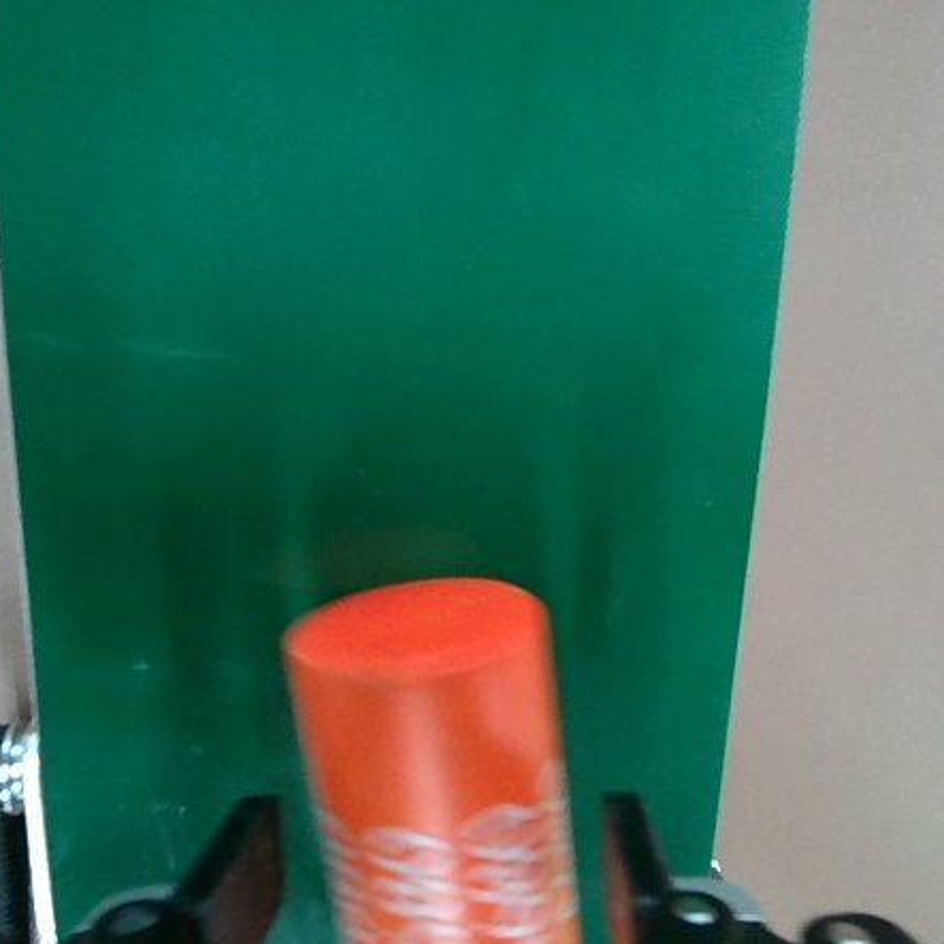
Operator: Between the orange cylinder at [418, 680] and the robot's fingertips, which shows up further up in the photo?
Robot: the orange cylinder at [418, 680]
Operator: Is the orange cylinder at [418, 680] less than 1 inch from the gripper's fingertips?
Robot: nope
